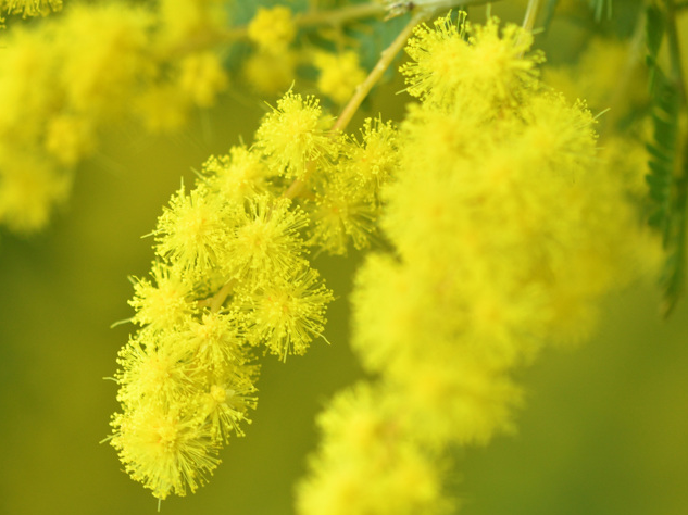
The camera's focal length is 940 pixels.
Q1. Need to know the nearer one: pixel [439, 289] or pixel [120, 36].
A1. Pixel [439, 289]

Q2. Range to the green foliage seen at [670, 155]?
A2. 8.2 centimetres

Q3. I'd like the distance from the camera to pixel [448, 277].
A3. 5.9 centimetres

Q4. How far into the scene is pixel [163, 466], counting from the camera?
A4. 7.1 centimetres

